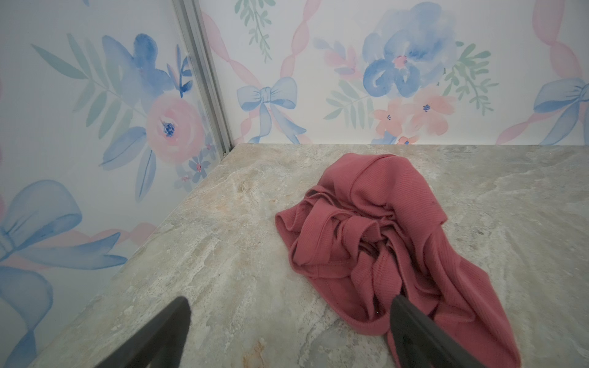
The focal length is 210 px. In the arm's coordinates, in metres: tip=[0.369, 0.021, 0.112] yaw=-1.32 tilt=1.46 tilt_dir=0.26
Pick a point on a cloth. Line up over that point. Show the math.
Cloth: at (382, 242)
Where the gripper would land: below the image
Offset right in the image ≈ 0.081 m
Offset up in the image ≈ 0.081 m
Image right, in the arm's axes = (cos(yaw), sin(yaw)) = (cos(-1.32), sin(-1.32)) = (0.248, -0.969)
Image up, in the arm's axes = (-sin(yaw), cos(yaw)) = (0.969, 0.248)
Move = offset right · image right + offset up · image up = 0.081 · (0.248, -0.969) + 0.081 · (0.969, 0.248) = (0.099, -0.058) m
New position = tip + move = (0.369, 0.021) + (0.099, -0.058) = (0.468, -0.037) m
Distance to move = √(0.099² + (-0.058)²) = 0.115 m
Lined up already (within 0.02 m)? 0.115 ≥ 0.02, so no
